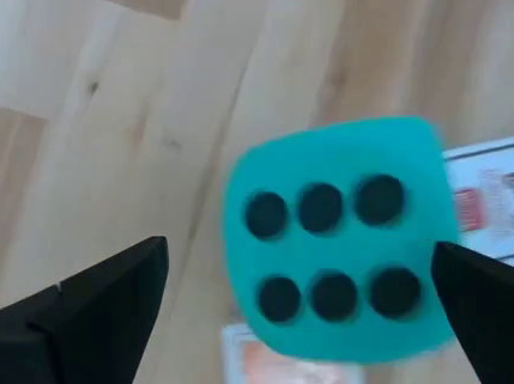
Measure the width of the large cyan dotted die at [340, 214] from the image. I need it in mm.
From the image, the width of the large cyan dotted die at [340, 214] is estimated at 73 mm.
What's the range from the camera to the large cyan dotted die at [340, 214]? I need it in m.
The z-distance from the camera to the large cyan dotted die at [340, 214] is 0.121 m.
